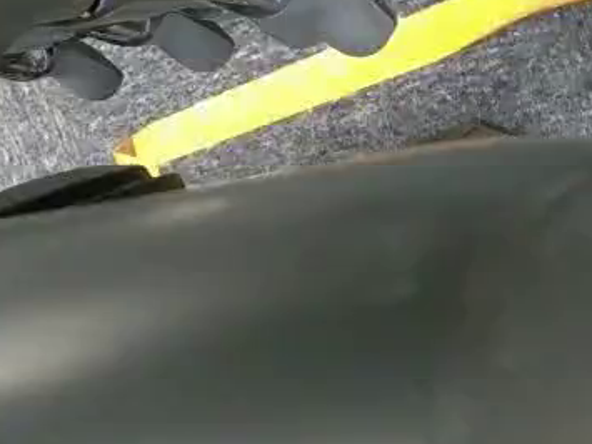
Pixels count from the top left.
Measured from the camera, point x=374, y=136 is 20.8 in away.
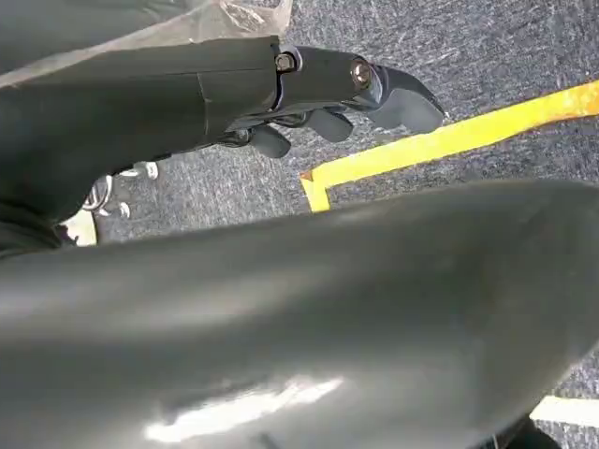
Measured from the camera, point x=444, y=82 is 18.5 in away.
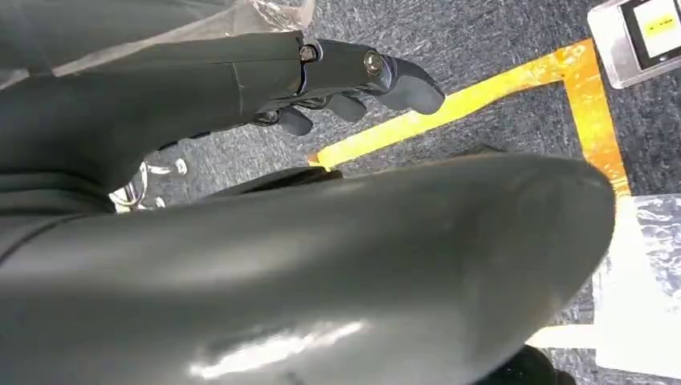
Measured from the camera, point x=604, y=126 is 15.9 in away.
